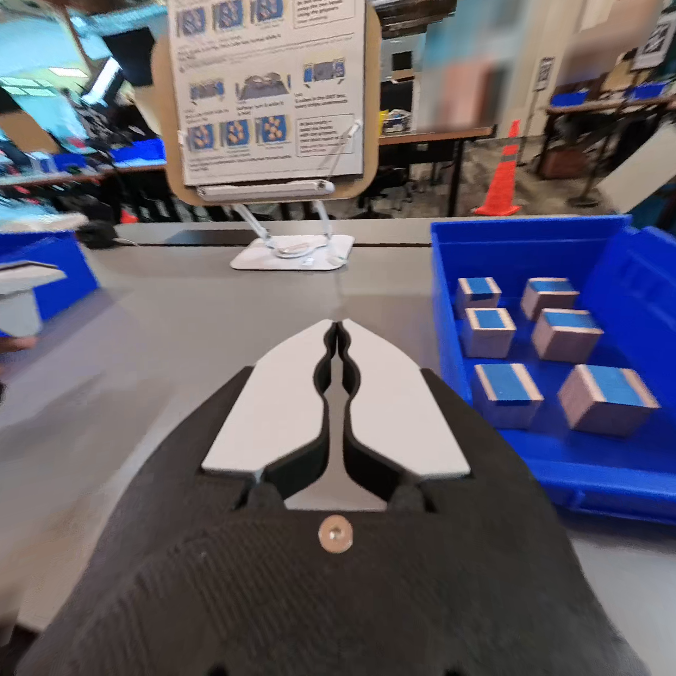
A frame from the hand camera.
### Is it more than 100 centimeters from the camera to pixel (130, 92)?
Yes

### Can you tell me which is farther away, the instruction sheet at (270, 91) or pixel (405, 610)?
The instruction sheet at (270, 91)

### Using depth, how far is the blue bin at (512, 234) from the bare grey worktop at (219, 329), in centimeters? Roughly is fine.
~40 centimeters

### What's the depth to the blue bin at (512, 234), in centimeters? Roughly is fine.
~35 centimeters

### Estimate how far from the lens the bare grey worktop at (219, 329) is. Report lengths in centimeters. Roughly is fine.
~40 centimeters

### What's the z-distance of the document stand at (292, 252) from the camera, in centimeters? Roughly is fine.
~55 centimeters

